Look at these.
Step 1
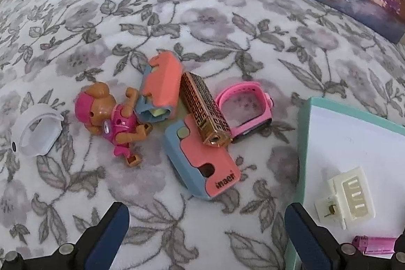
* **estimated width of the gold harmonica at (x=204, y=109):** 0.9 inches
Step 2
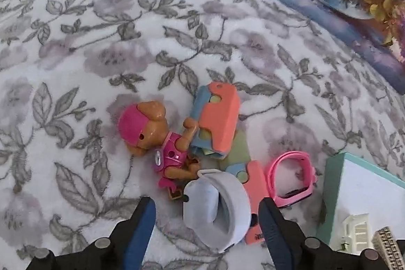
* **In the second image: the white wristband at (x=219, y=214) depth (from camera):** 6.1 inches
